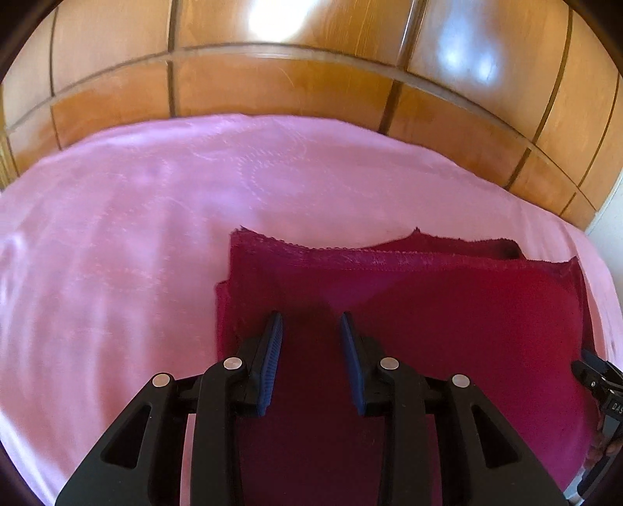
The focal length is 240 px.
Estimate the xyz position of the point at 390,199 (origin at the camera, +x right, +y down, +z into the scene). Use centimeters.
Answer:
(8.6, -6.0, 24.4)

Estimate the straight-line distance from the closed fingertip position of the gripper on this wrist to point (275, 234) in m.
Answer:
0.077

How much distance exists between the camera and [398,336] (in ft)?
0.421

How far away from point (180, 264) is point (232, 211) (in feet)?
0.209

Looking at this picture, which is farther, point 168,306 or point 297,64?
point 297,64

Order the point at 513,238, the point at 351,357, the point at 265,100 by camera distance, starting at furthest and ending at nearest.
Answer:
the point at 265,100
the point at 513,238
the point at 351,357

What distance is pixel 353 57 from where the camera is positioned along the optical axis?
281 millimetres

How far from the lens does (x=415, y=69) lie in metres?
0.288

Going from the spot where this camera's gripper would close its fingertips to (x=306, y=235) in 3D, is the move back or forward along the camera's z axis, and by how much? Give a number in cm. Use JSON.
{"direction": "forward", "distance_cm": 5.7}

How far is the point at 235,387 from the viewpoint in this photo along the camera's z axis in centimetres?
6.6

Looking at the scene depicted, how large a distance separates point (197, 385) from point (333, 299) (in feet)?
0.291

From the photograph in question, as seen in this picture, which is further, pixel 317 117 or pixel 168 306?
pixel 317 117

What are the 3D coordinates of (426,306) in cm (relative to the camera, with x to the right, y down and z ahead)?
(7.7, 3.4, 14.2)

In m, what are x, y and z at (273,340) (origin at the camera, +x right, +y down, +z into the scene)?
(-0.015, 0.034, 0.091)

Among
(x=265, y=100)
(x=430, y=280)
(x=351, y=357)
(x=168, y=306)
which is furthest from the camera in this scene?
(x=265, y=100)

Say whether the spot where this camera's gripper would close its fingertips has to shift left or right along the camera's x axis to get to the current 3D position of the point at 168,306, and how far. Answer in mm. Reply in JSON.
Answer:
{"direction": "left", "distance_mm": 89}

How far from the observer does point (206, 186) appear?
0.204 metres

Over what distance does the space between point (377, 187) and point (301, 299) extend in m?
0.180

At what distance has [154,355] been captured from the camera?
0.347ft

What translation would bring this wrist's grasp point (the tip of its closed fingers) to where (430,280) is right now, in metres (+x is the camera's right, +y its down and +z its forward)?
(0.084, -0.017, 0.022)

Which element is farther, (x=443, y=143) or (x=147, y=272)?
(x=443, y=143)

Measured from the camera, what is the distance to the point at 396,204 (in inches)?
9.46

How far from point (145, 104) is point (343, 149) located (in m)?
0.373

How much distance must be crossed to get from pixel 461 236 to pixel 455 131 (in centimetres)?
29.3

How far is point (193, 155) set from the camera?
23.7cm

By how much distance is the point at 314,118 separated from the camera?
0.348 m

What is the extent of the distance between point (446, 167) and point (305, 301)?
38.6cm
